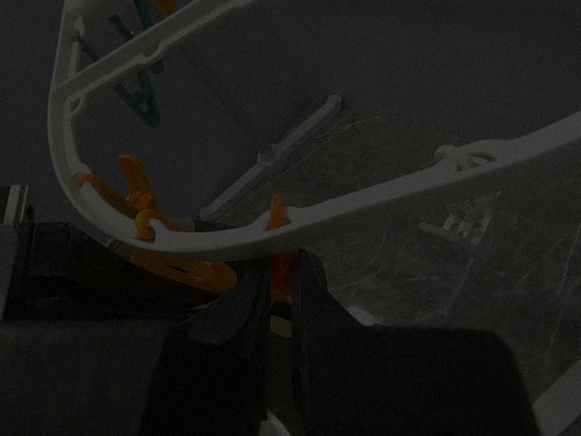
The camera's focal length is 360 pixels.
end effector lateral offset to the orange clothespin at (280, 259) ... Left: 0.1 centimeters.
